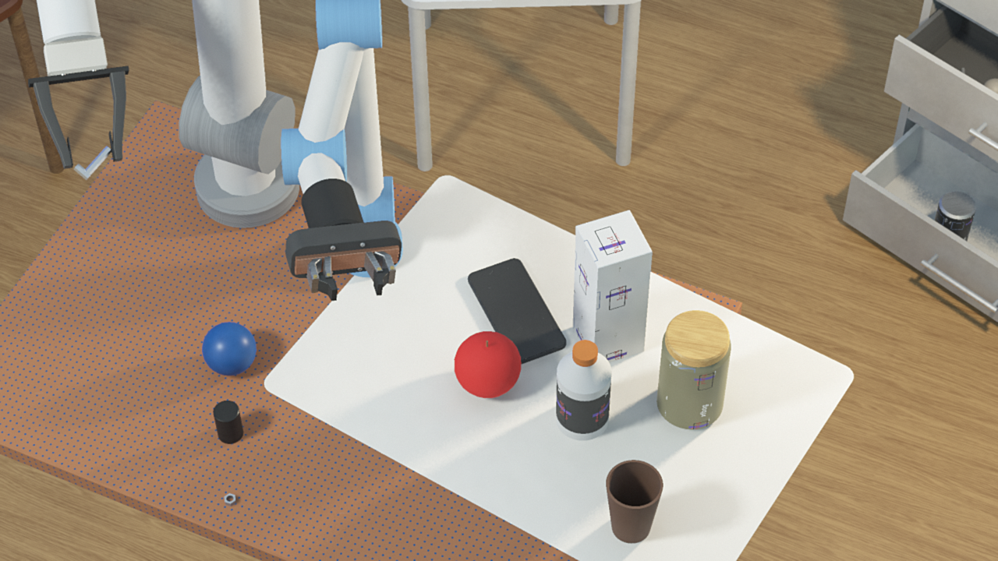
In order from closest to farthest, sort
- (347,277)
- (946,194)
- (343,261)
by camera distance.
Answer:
(343,261) → (347,277) → (946,194)

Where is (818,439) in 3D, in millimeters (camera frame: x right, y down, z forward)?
(550, 275, 3509)

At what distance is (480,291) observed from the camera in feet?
8.54

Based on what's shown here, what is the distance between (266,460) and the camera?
2.46 m

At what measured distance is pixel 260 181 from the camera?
266.2cm

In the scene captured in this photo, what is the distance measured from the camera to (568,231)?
3799 millimetres

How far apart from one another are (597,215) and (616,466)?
4.993 feet

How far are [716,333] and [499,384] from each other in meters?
0.27

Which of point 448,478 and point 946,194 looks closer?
point 448,478

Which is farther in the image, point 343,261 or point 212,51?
point 212,51

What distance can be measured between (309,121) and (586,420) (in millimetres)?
485

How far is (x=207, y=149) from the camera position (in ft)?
8.53

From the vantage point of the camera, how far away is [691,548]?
2378 millimetres

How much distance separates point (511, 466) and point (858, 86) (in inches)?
71.70

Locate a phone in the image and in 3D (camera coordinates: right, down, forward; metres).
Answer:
[517, 308], at (0.023, 0.036, 2.586)

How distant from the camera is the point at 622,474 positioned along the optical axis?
92.65 inches

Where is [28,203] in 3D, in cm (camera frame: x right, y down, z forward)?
(-89.0, -14.5, 385.1)

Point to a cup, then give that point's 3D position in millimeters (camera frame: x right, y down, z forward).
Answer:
(633,499), at (158, 257, 2391)

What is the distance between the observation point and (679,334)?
238.9 cm
